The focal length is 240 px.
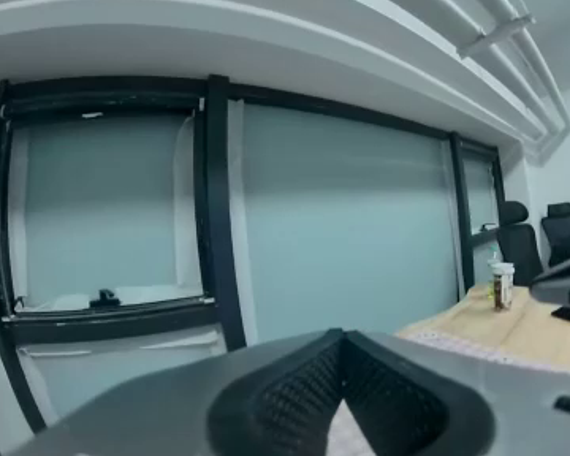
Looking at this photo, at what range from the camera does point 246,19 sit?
66.8 cm

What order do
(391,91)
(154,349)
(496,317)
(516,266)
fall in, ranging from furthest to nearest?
(516,266), (391,91), (154,349), (496,317)

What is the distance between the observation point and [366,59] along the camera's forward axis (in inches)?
33.36

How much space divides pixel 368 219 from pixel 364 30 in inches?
37.12

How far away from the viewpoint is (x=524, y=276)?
3.456 ft

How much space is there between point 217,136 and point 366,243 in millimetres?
886

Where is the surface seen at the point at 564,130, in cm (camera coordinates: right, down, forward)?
(335.2, -119.9, 151.6)

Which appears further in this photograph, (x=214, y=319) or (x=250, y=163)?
(x=250, y=163)

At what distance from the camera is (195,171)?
887mm

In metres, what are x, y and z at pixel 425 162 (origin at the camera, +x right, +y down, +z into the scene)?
(0.970, -0.467, 1.441)

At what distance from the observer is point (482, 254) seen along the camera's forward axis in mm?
1620

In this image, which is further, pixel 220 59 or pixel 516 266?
pixel 516 266

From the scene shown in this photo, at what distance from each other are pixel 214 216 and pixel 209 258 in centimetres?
15.4

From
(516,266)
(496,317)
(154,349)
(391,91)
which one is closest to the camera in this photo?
(496,317)

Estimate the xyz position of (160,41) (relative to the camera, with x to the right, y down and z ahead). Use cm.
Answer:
(-44.0, -58.5, 64.6)

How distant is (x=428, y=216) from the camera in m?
1.422

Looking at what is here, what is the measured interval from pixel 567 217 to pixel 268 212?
10.319 ft

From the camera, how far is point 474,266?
5.066 ft

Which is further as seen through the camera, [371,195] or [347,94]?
[371,195]

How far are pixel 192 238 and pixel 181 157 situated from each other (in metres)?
0.314

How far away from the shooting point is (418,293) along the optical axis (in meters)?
1.362

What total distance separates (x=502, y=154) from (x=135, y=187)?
2.943m

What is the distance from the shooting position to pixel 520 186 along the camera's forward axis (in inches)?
62.64
